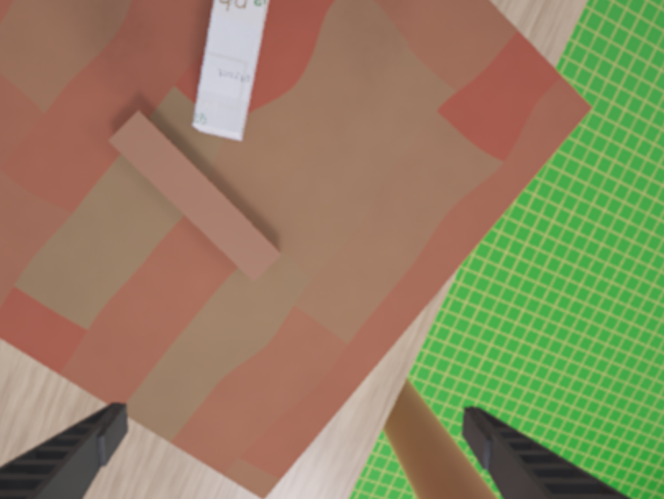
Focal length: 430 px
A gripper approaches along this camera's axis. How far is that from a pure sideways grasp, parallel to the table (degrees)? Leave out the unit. 76
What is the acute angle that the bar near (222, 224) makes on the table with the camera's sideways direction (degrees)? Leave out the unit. 47
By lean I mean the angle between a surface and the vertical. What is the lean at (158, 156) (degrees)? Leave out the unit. 90
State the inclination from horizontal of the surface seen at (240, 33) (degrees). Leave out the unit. 0
